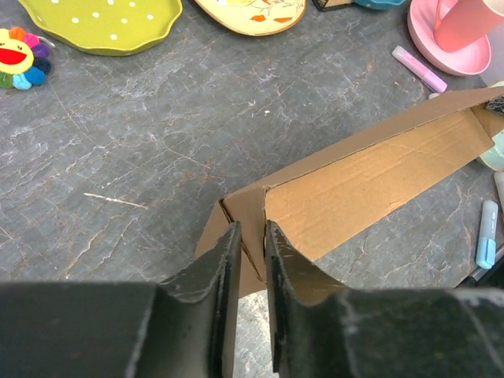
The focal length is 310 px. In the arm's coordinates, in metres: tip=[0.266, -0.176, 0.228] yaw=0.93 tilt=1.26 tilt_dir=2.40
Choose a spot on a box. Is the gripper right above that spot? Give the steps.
Box: at (327, 196)
Where the gripper would land: (245, 234)
Error right in the picture ≈ 0.061 m
Error up in the picture ≈ 0.033 m
Picture right, in the arm's axes = (cos(yaw), sin(yaw)) = (cos(0.93), sin(0.93)) = (0.598, 0.802)
Picture up, in the arm's axes = (-sin(yaw), cos(yaw)) = (-0.802, 0.598)
Move = error right × picture right + error up × picture up = 0.061 × (0.598, 0.802) + 0.033 × (-0.802, 0.598) = (0.010, 0.069) m
Target = tip + move = (0.266, -0.176) + (0.010, 0.069) = (0.276, -0.107) m
Distance to move = √(0.010² + 0.069²) = 0.070 m
Lined up (within 0.02 m)? 0.070 ≥ 0.02, so no
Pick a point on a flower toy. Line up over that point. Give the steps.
Flower toy: at (25, 66)
Where the gripper would land: (245, 234)
Error right in the picture ≈ -0.206 m
Error up in the picture ≈ 0.212 m
Picture right, in the arm's axes = (cos(yaw), sin(yaw)) = (cos(0.93), sin(0.93)) = (0.598, 0.802)
Picture up, in the arm's axes = (-sin(yaw), cos(yaw)) = (-0.802, 0.598)
Move = error right × picture right + error up × picture up = -0.206 × (0.598, 0.802) + 0.212 × (-0.802, 0.598) = (-0.293, -0.038) m
Target = tip + move = (0.266, -0.176) + (-0.293, -0.038) = (-0.027, -0.214) m
Distance to move = √((-0.293)² + (-0.038)²) = 0.295 m
Lined up to begin with (within 0.02 m)? 0.295 ≥ 0.02, so no
